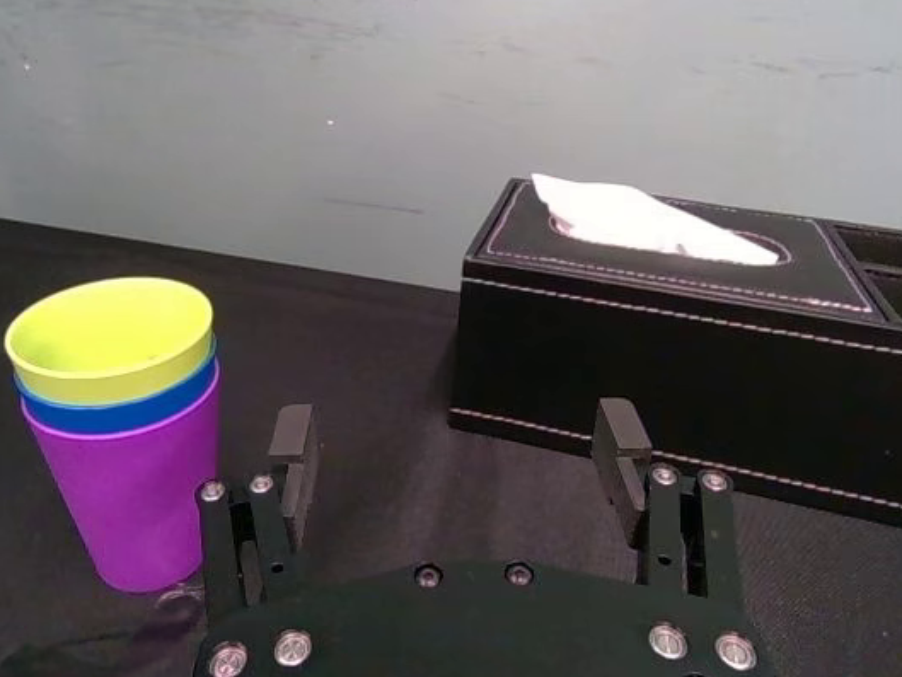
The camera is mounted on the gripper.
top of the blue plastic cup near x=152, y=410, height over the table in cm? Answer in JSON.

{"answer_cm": 9.1}

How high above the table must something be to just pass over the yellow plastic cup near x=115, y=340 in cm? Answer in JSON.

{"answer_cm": 10.5}

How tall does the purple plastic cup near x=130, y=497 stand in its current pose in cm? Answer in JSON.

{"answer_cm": 7.9}

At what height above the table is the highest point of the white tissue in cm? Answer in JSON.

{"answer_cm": 11.1}

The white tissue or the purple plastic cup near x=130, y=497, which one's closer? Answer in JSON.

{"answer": "purple plastic cup"}

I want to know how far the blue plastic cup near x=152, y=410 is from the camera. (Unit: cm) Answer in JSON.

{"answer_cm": 20.6}

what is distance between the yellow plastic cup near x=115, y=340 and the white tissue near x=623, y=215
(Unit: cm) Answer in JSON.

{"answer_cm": 23.1}

